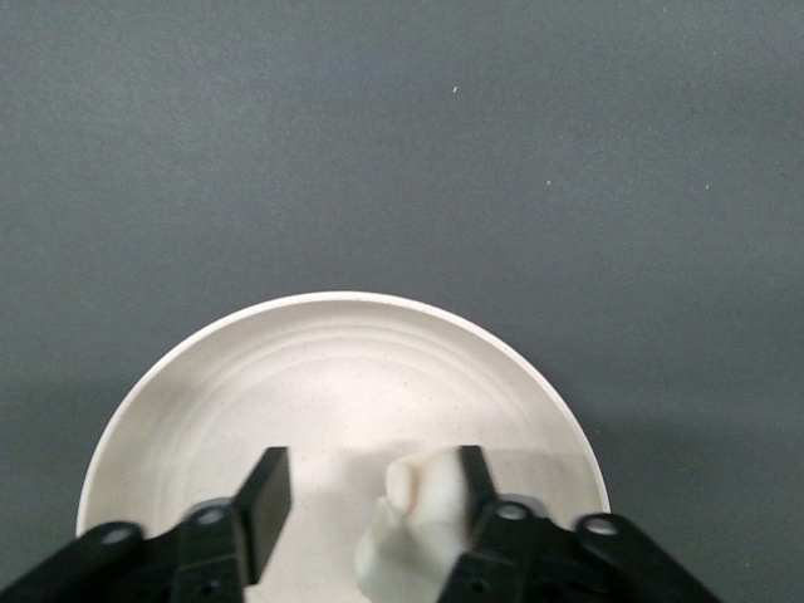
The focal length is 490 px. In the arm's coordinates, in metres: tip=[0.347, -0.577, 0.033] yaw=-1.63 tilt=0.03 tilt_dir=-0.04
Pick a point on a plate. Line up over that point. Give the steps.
Plate: pixel (356, 380)
Going straight down, the gripper lands at: (380, 454)
Offset right in the image: about -0.010 m
Offset up in the image: about 0.031 m
Image right, in the arm's axes = (cos(yaw), sin(yaw)) = (cos(-1.63), sin(-1.63)) = (-0.059, -0.998)
Image up, in the arm's axes = (-sin(yaw), cos(yaw)) = (0.998, -0.059)
Move = offset right * image right + offset up * image up = -0.010 * (-0.059, -0.998) + 0.031 * (0.998, -0.059) = (0.032, 0.008) m
Target = tip + move = (0.347, -0.577) + (0.032, 0.008) = (0.379, -0.569) m
Distance to move = sqrt(0.032^2 + 0.008^2) = 0.033 m
Lined up already (within 0.02 m)? 0.033 >= 0.02, so no
